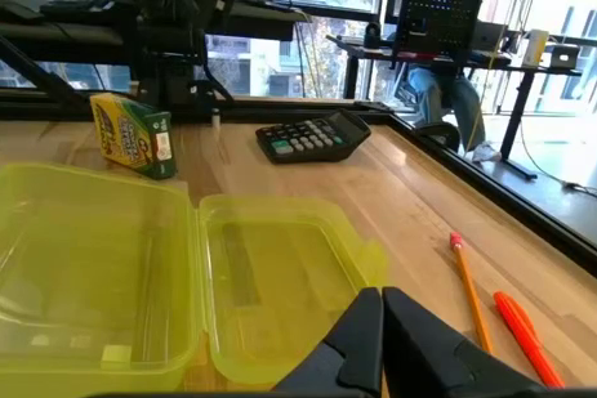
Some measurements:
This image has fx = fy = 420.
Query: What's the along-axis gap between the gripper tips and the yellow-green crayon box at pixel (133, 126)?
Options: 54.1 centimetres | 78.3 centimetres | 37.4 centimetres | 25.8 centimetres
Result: 37.4 centimetres
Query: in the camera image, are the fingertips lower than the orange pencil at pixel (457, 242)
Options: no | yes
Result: yes
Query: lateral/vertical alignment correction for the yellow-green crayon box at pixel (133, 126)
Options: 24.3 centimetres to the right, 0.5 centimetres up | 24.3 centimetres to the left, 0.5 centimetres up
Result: 24.3 centimetres to the left, 0.5 centimetres up
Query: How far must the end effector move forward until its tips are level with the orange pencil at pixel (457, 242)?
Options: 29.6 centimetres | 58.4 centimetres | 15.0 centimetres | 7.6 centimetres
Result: 29.6 centimetres
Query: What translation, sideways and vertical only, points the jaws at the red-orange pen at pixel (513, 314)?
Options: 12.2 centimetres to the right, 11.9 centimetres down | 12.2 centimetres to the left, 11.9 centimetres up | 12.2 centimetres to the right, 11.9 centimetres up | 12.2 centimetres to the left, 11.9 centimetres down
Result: 12.2 centimetres to the right, 11.9 centimetres down
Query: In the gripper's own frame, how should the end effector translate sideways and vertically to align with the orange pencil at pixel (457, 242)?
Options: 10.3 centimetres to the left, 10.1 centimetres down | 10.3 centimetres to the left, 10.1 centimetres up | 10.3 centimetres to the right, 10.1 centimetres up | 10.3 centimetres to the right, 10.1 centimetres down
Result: 10.3 centimetres to the right, 10.1 centimetres down
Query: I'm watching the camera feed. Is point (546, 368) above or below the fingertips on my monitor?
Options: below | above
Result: below
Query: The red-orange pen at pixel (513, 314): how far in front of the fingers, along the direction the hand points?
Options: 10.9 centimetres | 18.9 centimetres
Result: 18.9 centimetres
